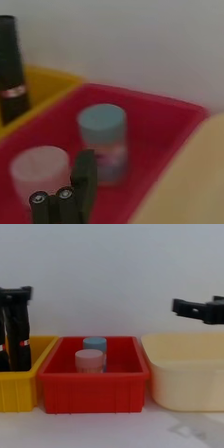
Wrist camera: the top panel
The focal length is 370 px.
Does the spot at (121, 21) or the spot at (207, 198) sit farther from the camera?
spot at (121, 21)
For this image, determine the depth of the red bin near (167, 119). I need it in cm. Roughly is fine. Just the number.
45
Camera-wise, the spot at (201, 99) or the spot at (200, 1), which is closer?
spot at (200, 1)
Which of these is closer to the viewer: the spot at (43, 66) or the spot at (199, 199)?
spot at (199, 199)
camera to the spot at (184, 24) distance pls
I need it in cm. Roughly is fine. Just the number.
40
